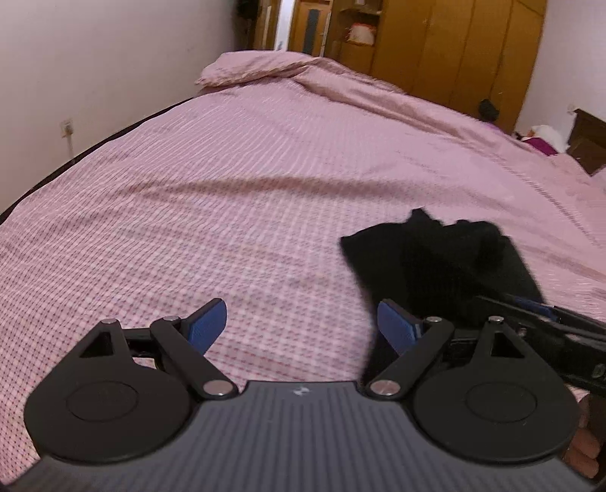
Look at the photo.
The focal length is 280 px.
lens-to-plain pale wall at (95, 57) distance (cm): 92.1
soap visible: N
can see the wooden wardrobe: Y
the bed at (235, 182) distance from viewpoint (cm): 35.9
